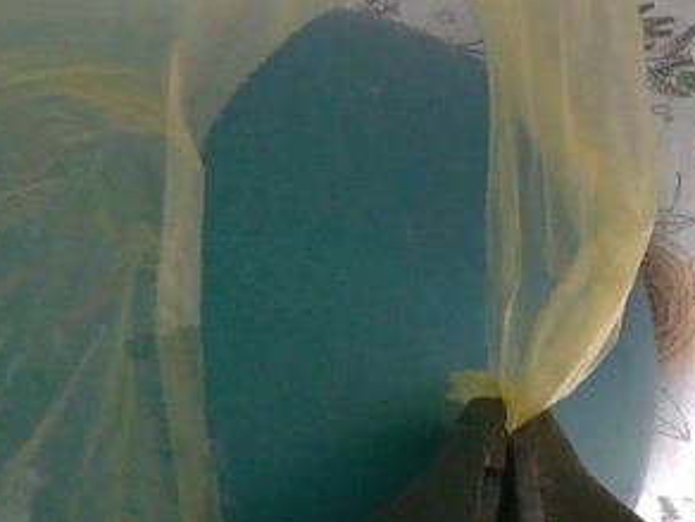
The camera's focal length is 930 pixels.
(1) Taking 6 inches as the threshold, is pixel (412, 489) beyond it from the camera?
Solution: no
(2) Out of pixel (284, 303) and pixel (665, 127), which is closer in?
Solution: pixel (284, 303)
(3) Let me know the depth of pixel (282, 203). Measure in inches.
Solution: roughly 6.1 inches
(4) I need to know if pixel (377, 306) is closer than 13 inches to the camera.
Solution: yes
